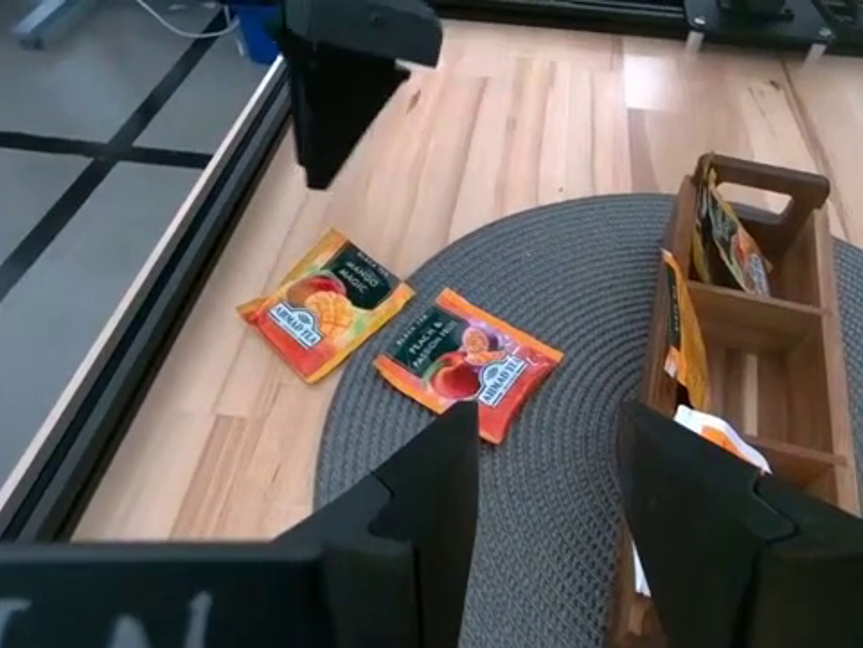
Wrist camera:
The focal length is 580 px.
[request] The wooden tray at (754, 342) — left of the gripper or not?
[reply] Nope
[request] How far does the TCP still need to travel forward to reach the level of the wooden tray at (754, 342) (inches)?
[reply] Approx. 7.1in.
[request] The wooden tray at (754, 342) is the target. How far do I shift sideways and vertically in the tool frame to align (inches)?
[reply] 4.8in right / 2.1in down.
